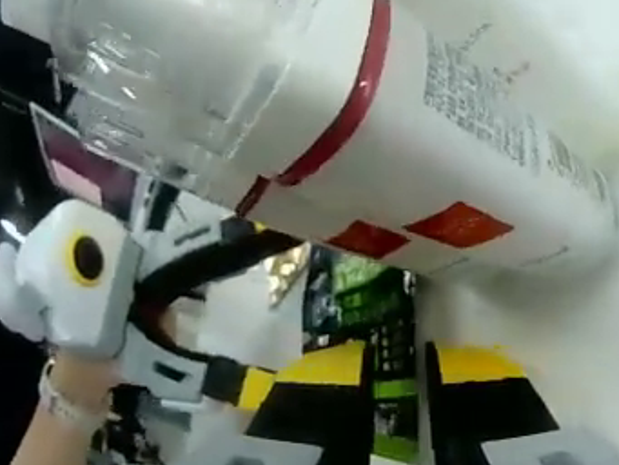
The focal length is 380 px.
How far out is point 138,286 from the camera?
0.214 meters

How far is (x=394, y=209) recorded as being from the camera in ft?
0.203

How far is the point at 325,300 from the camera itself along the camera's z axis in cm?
20.4

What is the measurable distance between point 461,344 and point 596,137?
0.258 feet

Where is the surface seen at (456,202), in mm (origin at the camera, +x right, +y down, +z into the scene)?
(23, -4, 57)

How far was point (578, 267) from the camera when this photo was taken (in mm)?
77

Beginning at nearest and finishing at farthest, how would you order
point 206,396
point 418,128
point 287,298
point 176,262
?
point 418,128
point 206,396
point 176,262
point 287,298

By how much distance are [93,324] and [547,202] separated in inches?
7.72

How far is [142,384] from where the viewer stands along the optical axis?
0.588 feet

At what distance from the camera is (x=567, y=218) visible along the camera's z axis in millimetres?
61

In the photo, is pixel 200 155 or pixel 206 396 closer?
pixel 200 155

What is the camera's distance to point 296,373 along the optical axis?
0.301 feet

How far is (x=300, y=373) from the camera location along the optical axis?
9.2cm

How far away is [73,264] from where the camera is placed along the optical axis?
0.541 ft

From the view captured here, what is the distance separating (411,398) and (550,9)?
0.532ft

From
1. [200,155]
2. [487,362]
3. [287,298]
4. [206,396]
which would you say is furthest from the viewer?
[287,298]

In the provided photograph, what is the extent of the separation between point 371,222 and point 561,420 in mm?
74

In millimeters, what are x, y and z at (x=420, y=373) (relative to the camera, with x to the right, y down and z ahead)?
(37, 52, 128)

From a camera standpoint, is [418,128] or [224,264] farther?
[224,264]

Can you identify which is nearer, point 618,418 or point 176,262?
point 618,418

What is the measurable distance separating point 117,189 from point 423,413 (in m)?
0.685

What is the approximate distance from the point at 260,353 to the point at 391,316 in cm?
17.3

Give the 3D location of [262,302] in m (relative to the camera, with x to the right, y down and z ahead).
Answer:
(-0.041, 0.058, 0.319)
